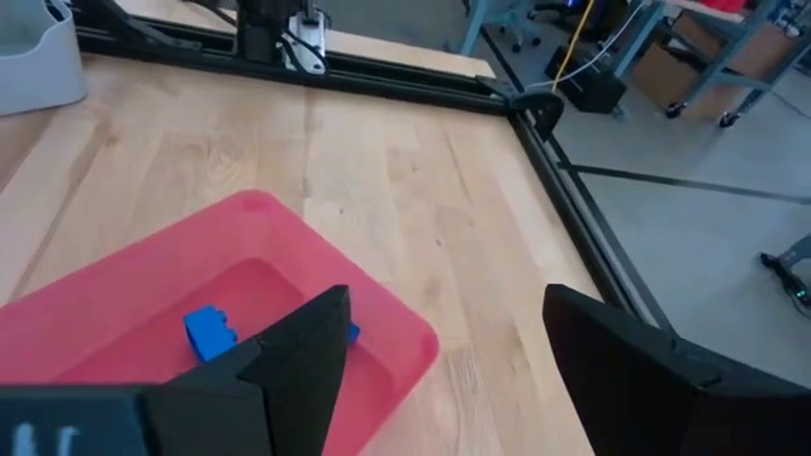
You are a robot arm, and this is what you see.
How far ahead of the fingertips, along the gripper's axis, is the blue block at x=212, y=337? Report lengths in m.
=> 0.120
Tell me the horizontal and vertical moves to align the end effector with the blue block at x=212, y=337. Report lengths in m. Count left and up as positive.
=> 0.133, -0.097
